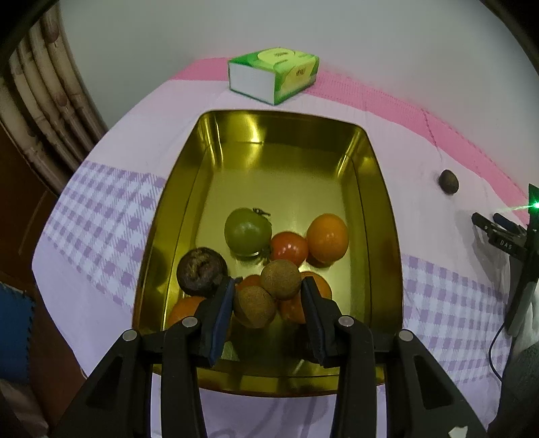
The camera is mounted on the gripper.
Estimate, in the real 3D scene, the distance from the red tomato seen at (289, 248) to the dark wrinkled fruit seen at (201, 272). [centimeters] 6.5
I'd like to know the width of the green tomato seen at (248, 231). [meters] 0.036
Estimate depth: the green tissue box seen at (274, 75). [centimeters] 22.7
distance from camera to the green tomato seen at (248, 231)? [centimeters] 15.0
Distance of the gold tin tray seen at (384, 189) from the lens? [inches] 5.9
